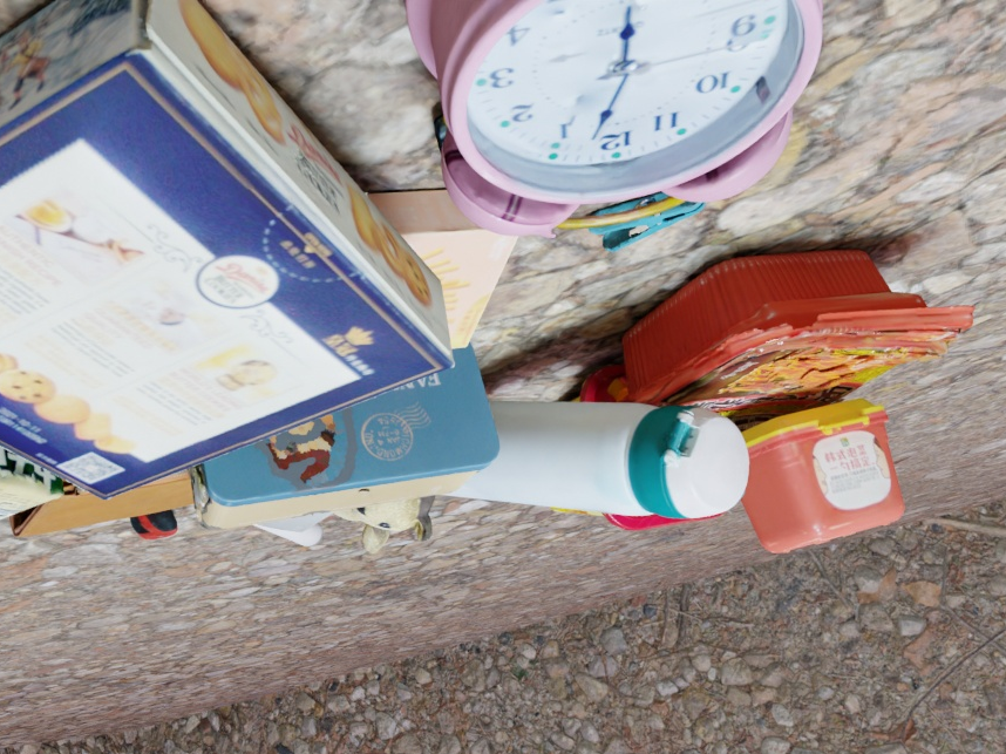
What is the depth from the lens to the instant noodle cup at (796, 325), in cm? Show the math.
Edges: (621, 354), (973, 313)
True size parallel to the image plane ≈ 21.4 cm
Size in pixels = sqrt((973 - 621)^2 + (354 - 313)^2) = 354 px
Focal length ≈ 1080 px
Distance from the camera = focal length * true size / size in pixels = 1080 * 21.4 / 354 = 65.3 cm
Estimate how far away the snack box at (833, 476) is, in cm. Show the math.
Edges: (741, 501), (893, 463)
True size parallel to the image plane ≈ 9.8 cm
Size in pixels = sqrt((893 - 741)^2 + (501 - 463)^2) = 157 px
Distance from the camera = focal length * true size / size in pixels = 1080 * 9.8 / 157 = 67.4 cm
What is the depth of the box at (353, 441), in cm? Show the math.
Edges: (202, 523), (487, 395)
True size parallel to the image plane ≈ 17.8 cm
Size in pixels = sqrt((487 - 202)^2 + (523 - 395)^2) = 312 px
Distance from the camera = focal length * true size / size in pixels = 1080 * 17.8 / 312 = 61.6 cm
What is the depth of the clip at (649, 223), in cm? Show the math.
Edges: (604, 248), (703, 203)
True size parallel to the image plane ≈ 5.2 cm
Size in pixels = sqrt((703 - 604)^2 + (248 - 203)^2) = 109 px
Distance from the camera = focal length * true size / size in pixels = 1080 * 5.2 / 109 = 51.5 cm
